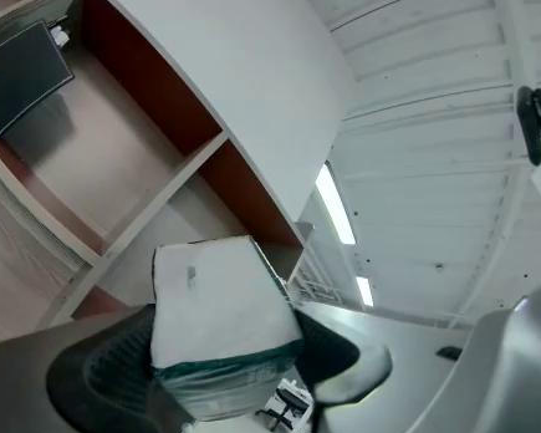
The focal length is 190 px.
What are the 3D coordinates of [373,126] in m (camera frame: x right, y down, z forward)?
(0.955, -0.791, 1.572)

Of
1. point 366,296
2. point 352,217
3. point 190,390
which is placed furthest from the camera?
point 366,296

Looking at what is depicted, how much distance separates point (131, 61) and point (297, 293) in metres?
5.460

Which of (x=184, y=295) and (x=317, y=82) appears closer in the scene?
(x=184, y=295)

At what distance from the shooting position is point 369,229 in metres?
2.564

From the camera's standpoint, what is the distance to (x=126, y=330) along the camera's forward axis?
5.6cm

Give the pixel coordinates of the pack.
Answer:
(219, 317)

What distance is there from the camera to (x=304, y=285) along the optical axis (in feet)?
16.035

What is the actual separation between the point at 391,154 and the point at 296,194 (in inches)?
65.02

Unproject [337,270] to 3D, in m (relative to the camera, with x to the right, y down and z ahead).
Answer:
(1.359, 1.062, 3.720)

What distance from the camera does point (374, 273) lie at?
10.692 ft

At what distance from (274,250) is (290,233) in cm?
7.1

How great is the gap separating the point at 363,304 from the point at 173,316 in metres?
5.227

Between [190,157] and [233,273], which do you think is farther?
[190,157]

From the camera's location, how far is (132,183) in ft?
0.785

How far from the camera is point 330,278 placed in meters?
4.106

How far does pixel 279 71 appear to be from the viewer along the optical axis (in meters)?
0.525

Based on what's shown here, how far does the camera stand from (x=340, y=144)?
6.131ft
